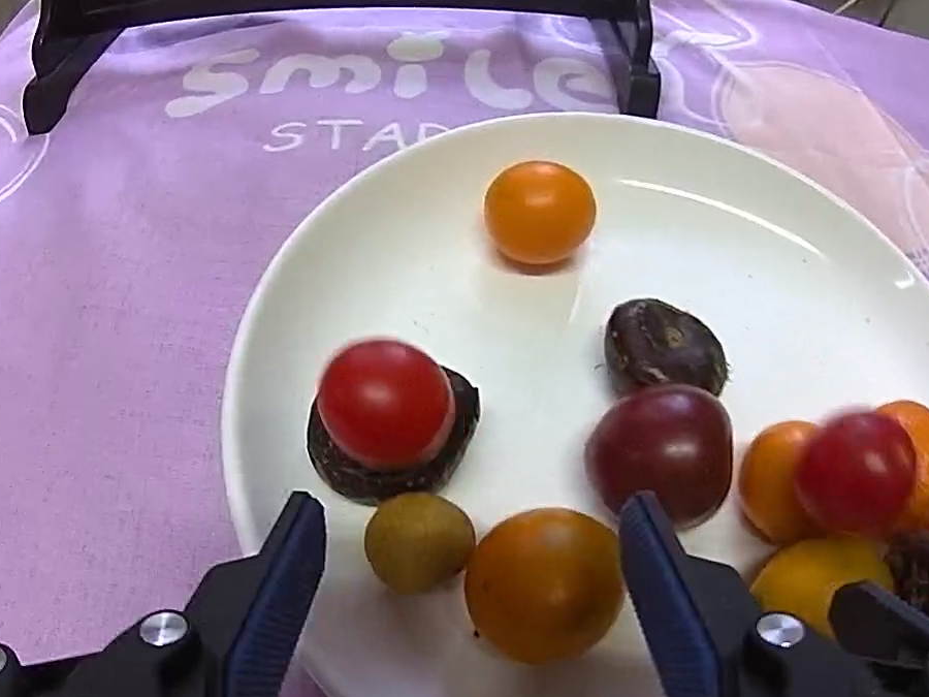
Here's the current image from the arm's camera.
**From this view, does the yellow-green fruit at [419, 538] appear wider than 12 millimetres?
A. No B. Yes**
B. Yes

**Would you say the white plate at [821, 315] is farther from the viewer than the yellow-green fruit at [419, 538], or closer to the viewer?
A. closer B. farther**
B. farther

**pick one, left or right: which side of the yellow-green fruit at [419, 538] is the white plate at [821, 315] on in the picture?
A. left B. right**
B. right

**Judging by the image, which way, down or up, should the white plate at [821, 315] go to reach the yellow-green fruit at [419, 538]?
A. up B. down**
B. down

